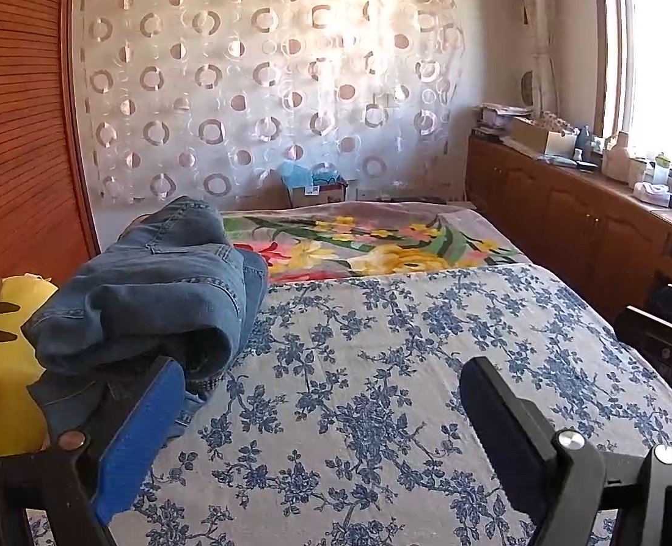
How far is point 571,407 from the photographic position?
29.8 cm

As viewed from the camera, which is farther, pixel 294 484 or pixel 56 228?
pixel 56 228

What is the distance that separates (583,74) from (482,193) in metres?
0.939

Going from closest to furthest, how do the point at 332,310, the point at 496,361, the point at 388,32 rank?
the point at 496,361 < the point at 332,310 < the point at 388,32

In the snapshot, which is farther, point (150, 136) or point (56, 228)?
point (150, 136)

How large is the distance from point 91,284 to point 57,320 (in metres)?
0.051

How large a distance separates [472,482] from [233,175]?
195.7 cm

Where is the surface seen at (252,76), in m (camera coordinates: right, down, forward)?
(-0.430, -1.018, 1.734)

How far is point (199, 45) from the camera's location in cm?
159.0

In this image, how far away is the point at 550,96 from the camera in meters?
1.701

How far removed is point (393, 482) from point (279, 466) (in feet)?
0.286

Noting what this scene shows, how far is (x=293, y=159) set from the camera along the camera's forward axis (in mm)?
1991

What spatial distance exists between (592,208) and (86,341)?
1700mm

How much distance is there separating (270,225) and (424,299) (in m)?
0.945

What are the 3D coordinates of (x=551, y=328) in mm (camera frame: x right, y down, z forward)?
(265, 69, 407)

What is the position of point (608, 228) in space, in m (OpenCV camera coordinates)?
(1.118, -0.174, 1.239)

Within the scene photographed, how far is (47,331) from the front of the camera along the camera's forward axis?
0.691 feet

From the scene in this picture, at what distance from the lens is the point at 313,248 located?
1178 mm

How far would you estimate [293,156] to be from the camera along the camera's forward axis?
6.509ft

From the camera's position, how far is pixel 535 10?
1528 mm

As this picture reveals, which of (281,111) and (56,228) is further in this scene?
(281,111)

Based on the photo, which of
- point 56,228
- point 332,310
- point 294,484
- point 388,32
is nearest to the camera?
point 294,484

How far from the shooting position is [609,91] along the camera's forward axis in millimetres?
1354
